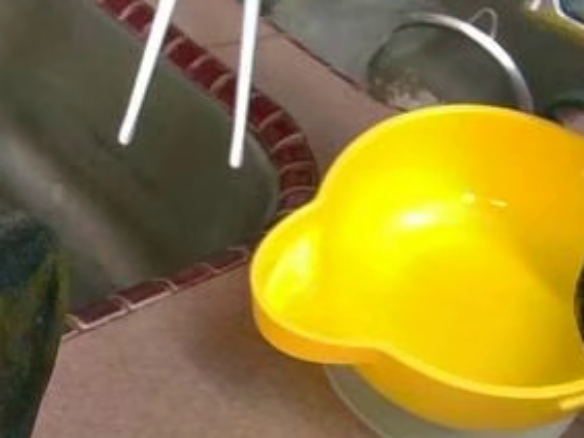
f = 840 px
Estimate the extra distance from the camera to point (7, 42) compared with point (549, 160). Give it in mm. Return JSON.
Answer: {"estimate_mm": 231}
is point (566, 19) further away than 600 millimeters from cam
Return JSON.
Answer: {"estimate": false}
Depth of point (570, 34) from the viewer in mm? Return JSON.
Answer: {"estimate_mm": 270}
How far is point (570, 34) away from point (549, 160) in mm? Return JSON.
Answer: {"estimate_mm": 44}
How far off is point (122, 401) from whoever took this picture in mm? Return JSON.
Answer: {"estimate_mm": 253}
